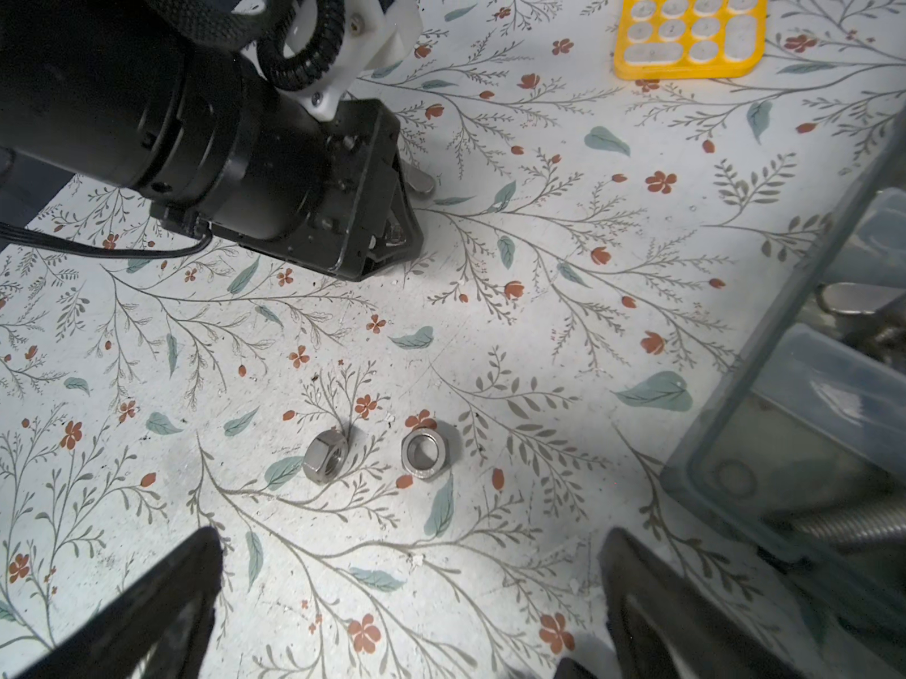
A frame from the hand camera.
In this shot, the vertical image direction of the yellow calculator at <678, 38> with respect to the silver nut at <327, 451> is up.
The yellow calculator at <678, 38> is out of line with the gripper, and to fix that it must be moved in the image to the left.
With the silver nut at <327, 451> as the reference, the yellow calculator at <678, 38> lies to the right in the picture.
